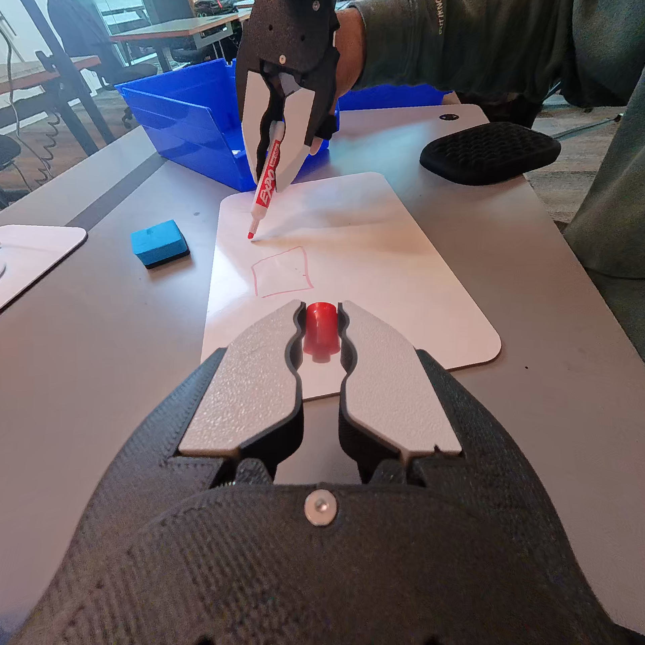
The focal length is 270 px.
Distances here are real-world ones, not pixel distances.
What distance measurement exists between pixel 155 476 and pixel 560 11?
0.464 meters

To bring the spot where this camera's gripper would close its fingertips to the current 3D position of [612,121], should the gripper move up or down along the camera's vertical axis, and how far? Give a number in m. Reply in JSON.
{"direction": "up", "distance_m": 1.673}

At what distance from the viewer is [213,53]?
2.924m

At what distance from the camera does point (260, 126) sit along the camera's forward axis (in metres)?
0.264

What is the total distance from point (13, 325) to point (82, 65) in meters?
2.148

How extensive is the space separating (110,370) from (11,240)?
30.5 centimetres

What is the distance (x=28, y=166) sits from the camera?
2464 millimetres

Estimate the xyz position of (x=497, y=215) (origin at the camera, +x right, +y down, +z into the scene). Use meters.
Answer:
(0.199, -0.122, 0.308)

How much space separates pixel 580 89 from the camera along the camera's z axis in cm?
28.5

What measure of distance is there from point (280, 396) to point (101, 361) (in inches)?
8.91

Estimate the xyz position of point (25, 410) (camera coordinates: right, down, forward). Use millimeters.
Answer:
(-223, 66, 203)

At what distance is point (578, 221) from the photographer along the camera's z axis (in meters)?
0.269

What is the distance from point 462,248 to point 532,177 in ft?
7.064

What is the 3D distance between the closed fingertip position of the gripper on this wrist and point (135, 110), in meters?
0.545

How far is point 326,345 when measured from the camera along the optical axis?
0.126 metres

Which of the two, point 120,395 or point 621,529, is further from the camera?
point 120,395

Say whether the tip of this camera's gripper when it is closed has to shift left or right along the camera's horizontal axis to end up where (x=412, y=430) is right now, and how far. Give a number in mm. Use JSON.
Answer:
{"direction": "right", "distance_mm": 23}

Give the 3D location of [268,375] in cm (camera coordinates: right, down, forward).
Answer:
(-1.7, 1.6, 8.4)

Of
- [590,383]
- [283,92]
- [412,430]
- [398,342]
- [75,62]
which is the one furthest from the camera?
[75,62]

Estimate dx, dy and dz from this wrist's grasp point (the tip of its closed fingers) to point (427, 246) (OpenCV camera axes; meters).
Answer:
(0.110, -0.070, 0.137)

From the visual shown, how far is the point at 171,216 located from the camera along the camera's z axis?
36.7cm

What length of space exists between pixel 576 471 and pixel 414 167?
15.56 inches

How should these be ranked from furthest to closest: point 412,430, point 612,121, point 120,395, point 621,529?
point 612,121
point 120,395
point 621,529
point 412,430

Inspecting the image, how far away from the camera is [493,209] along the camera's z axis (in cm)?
31.5

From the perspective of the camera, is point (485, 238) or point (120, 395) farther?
point (485, 238)

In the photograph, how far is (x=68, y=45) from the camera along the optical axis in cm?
266.1

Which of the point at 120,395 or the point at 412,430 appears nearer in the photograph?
the point at 412,430
